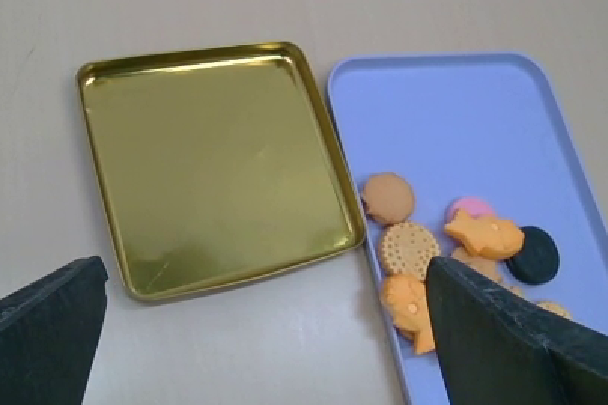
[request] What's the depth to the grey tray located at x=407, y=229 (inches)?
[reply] no grey tray visible
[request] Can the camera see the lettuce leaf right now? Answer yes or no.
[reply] no
